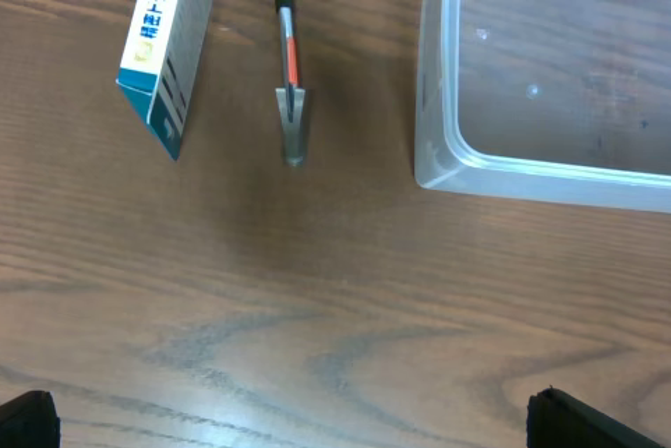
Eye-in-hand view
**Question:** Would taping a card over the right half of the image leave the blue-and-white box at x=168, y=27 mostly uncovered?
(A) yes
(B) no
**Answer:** (A) yes

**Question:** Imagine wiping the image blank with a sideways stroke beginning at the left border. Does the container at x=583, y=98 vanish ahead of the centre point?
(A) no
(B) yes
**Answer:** (A) no

